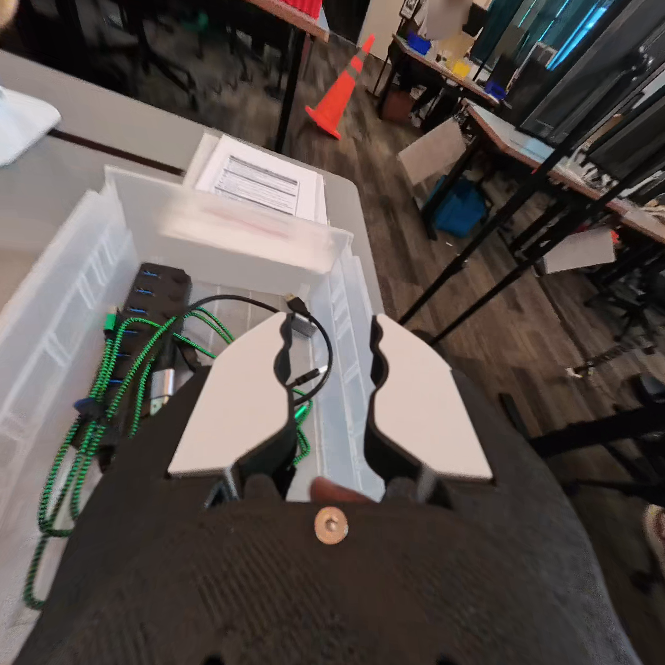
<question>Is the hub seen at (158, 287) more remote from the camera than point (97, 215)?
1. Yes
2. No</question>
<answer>1. Yes</answer>
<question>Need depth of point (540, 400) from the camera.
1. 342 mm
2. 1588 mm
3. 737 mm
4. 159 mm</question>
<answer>2. 1588 mm</answer>
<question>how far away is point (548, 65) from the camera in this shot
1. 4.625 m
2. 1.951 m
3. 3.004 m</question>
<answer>3. 3.004 m</answer>
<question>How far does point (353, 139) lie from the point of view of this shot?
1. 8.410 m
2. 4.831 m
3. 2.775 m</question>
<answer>3. 2.775 m</answer>
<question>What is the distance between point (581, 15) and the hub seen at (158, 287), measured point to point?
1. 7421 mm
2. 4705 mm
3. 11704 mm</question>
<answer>1. 7421 mm</answer>
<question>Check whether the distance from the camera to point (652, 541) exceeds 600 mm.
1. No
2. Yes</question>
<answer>2. Yes</answer>
